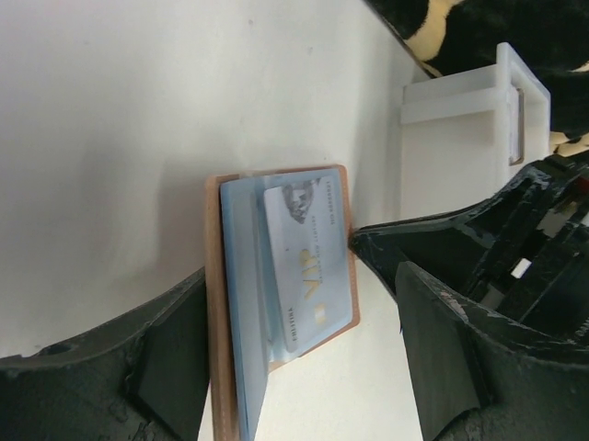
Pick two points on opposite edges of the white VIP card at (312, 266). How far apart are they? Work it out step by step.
Actual size ≈ 9.1 cm
Edges: (300, 182), (323, 339)
Apparent size = √((323 - 300)² + (339 - 182)²) = 159 px
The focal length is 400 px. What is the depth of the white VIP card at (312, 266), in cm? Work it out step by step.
Depth = focal length × actual size / apparent size = 400 × 9.1 / 159 = 22.9 cm
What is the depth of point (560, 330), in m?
0.156
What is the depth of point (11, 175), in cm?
12.5
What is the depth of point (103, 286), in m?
0.147
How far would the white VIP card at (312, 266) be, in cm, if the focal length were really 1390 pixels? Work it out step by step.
Depth = focal length × actual size / apparent size = 1390 × 9.1 / 159 = 79.6 cm
